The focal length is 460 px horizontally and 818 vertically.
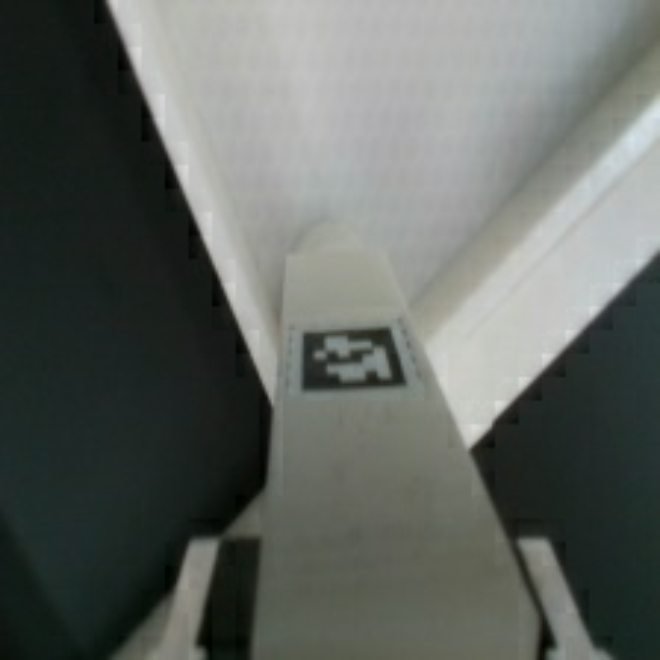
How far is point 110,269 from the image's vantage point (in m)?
0.169

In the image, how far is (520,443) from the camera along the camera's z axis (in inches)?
7.86

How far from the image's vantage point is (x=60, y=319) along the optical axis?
170mm

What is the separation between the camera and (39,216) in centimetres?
16.4

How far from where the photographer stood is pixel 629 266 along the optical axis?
0.160 meters

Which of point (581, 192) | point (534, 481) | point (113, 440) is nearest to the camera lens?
point (581, 192)

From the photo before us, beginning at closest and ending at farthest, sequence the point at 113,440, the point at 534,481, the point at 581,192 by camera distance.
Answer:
the point at 581,192 < the point at 113,440 < the point at 534,481

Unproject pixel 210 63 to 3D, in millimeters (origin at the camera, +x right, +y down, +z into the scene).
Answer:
(-42, -50, 159)

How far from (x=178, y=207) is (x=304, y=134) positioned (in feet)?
0.158

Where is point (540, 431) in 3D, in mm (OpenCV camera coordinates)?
(88, 26, 200)

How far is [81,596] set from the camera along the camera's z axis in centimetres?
19.0

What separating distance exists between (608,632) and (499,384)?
11.8 centimetres

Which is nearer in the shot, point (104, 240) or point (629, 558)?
point (104, 240)

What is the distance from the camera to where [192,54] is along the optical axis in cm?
15.8

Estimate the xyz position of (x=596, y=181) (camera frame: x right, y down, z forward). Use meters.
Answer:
(0.086, -0.027, 0.154)

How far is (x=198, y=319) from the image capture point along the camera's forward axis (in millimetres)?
176

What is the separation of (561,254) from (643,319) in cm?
6.7

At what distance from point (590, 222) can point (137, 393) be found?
166mm

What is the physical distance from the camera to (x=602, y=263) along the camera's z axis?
15.9cm

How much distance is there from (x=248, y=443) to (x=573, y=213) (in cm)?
12.7

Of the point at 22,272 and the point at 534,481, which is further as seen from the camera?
the point at 534,481

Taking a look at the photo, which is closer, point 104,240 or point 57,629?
point 104,240

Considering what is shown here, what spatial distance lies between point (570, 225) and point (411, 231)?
0.054 meters
